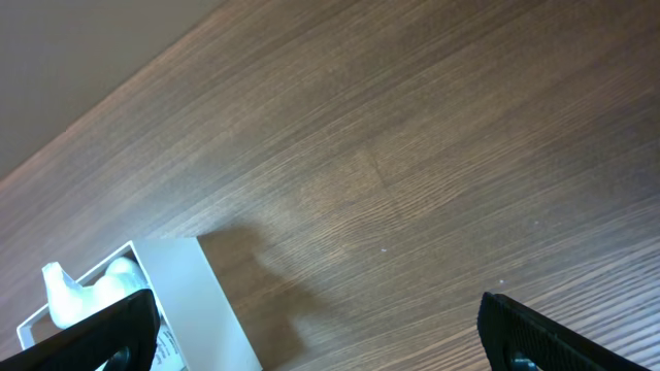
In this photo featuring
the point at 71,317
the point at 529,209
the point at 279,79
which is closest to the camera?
the point at 71,317

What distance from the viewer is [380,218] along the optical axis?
37.3cm

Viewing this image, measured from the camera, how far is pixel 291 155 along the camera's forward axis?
41.1 cm

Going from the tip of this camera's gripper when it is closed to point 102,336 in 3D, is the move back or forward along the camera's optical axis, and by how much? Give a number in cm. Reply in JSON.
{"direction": "back", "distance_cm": 2.6}

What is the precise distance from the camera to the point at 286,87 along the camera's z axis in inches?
16.72

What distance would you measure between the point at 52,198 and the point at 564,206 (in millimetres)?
687

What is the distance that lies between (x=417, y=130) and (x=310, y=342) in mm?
268

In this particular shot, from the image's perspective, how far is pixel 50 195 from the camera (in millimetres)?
516

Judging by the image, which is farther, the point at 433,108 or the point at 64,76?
the point at 64,76

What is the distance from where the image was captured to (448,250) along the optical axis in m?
0.35

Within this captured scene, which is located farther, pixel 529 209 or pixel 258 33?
pixel 258 33

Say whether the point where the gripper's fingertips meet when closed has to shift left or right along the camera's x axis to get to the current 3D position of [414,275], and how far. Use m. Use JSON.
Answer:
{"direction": "right", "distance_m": 0.093}

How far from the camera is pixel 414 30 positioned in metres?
0.39

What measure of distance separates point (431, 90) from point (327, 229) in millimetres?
197

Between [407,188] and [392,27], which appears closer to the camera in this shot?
[407,188]

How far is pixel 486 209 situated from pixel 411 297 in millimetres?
120

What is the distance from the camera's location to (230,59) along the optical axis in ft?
1.49

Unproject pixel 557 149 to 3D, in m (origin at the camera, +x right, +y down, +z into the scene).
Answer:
(0.231, -0.034, 0.332)

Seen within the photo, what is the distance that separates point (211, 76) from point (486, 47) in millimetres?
345

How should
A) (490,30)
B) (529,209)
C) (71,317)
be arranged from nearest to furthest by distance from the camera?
(71,317) < (529,209) < (490,30)

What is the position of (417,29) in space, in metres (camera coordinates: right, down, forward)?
(0.105, -0.180, 0.387)

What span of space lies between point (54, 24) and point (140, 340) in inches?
18.04

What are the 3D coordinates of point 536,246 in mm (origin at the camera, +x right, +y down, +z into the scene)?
(207, 62, 328)

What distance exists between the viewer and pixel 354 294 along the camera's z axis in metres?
0.37

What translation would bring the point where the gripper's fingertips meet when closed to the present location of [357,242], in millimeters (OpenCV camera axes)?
(34, 31, 282)

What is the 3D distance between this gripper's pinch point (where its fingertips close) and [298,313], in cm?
31.4

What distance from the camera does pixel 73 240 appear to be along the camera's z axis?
19.39 inches
